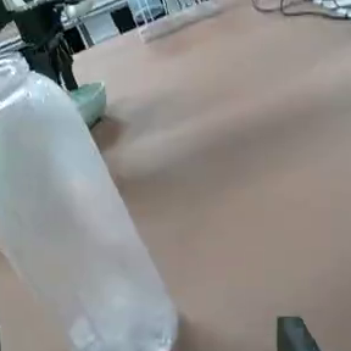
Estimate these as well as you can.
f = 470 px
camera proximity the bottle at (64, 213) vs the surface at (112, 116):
The bottle at (64, 213)
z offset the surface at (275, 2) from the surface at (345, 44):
0.381 m
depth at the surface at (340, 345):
0.317 m
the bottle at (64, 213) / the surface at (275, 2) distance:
1.012 m
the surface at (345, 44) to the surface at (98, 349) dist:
0.633 m
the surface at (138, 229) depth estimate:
0.517 m
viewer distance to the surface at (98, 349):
0.333 m
